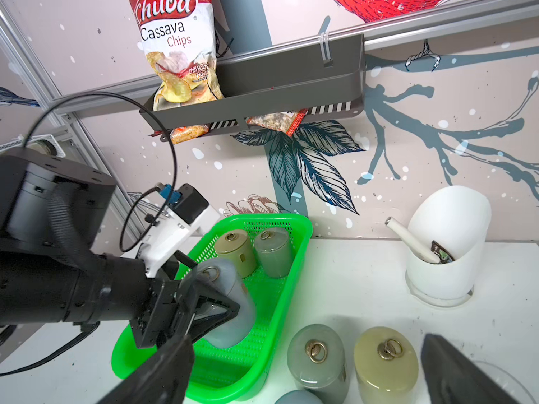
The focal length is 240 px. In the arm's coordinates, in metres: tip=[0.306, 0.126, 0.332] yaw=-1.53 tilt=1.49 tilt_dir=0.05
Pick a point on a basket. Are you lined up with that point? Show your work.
Basket: pixel (230, 371)
Going straight down, the gripper lands: below the picture
Gap right in the picture ≈ -0.178 m
Gap up in the picture ≈ 0.164 m
Picture right, in the arm's axes = (cos(yaw), sin(yaw)) = (cos(-1.53), sin(-1.53)) = (0.041, -0.999)
Picture up, in the arm's axes = (-sin(yaw), cos(yaw)) = (0.999, 0.041)
Move = gap right · picture right + gap up · picture up = -0.178 · (0.041, -0.999) + 0.164 · (0.999, 0.041) = (0.157, 0.185) m
New position = tip + move = (0.306, 0.126) + (0.157, 0.185) = (0.463, 0.311) m
Distance to move = √(0.157² + 0.185²) = 0.243 m
Lined up (within 0.02 m)? 0.243 ≥ 0.02, so no
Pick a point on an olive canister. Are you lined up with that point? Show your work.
Olive canister: pixel (316, 362)
Going straight down, the gripper lands: below the picture
Gap right in the picture ≈ -0.020 m
Gap up in the picture ≈ 0.116 m
Picture right, in the arm's axes = (cos(yaw), sin(yaw)) = (cos(-1.53), sin(-1.53)) = (0.041, -0.999)
Picture up, in the arm's axes = (-sin(yaw), cos(yaw)) = (0.999, 0.041)
Move = gap right · picture right + gap up · picture up = -0.020 · (0.041, -0.999) + 0.116 · (0.999, 0.041) = (0.115, 0.025) m
New position = tip + move = (0.306, 0.126) + (0.115, 0.025) = (0.421, 0.151) m
Distance to move = √(0.115² + 0.025²) = 0.118 m
Lined up (within 0.02 m)? 0.118 ≥ 0.02, so no
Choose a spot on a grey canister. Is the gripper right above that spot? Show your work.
Grey canister: pixel (271, 241)
Going straight down, the gripper lands: below the picture
Gap right in the picture ≈ -0.110 m
Gap up in the picture ≈ 0.363 m
Picture right, in the arm's axes = (cos(yaw), sin(yaw)) = (cos(-1.53), sin(-1.53)) = (0.041, -0.999)
Picture up, in the arm's axes = (-sin(yaw), cos(yaw)) = (0.999, 0.041)
Move = gap right · picture right + gap up · picture up = -0.110 · (0.041, -0.999) + 0.363 · (0.999, 0.041) = (0.358, 0.125) m
New position = tip + move = (0.306, 0.126) + (0.358, 0.125) = (0.664, 0.251) m
Distance to move = √(0.358² + 0.125²) = 0.379 m
Lined up (within 0.02 m)? 0.379 ≥ 0.02, so no
